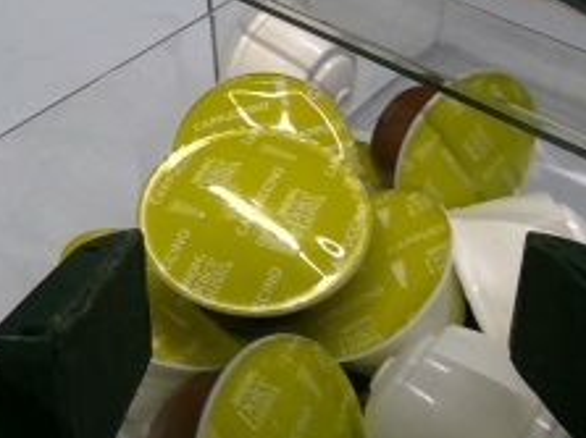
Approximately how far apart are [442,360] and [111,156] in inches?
4.52

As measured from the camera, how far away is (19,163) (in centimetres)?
15.2

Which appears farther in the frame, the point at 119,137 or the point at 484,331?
the point at 119,137

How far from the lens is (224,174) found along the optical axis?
13.5cm

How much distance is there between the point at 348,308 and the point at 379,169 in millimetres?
59

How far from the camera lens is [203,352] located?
12.7 cm

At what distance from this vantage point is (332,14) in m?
0.20

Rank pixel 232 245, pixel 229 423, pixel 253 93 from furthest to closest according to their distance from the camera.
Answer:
pixel 253 93 → pixel 232 245 → pixel 229 423

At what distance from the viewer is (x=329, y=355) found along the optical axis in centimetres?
13.2

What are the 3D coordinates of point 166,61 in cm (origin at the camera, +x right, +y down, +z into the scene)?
(-3.8, -4.7, 17.4)

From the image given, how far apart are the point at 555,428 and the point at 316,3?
0.15m

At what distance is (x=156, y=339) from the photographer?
126 millimetres

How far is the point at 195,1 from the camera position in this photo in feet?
1.27

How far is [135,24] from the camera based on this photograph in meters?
0.37

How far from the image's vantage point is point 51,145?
0.514 ft

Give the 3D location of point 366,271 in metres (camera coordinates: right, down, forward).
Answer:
(0.018, 0.013, 0.142)

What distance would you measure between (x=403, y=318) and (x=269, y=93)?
0.246ft

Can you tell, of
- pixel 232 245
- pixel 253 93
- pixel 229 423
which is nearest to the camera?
pixel 229 423

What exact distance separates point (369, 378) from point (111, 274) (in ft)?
0.25

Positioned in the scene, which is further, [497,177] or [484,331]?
[497,177]

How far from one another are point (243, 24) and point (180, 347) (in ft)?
0.37

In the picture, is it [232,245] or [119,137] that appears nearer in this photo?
[232,245]

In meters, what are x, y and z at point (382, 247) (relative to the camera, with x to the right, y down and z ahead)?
(0.022, 0.007, 0.145)
